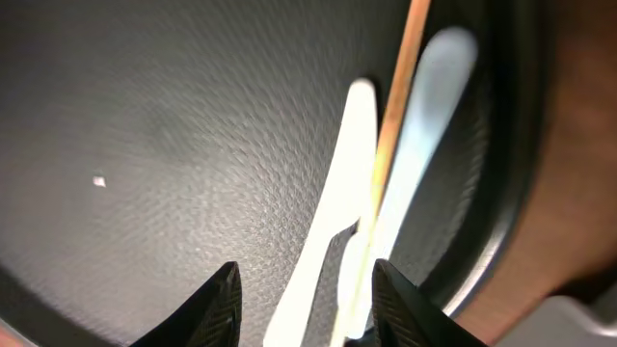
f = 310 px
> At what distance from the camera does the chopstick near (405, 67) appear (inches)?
Along the camera's viewing axis, the chopstick near (405, 67) is 5.9 in out.
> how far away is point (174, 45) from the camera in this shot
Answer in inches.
The distance from the camera to point (174, 45) is 6.5 in.
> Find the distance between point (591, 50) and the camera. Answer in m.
The camera is separated from point (591, 50) by 0.142 m.
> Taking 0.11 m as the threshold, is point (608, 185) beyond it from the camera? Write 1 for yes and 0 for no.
1
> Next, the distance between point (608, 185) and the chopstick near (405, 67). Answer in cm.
Straight-line distance, point (608, 185) to the chopstick near (405, 67): 11.9 cm.
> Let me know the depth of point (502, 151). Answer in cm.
Point (502, 151) is at a depth of 15.6 cm.
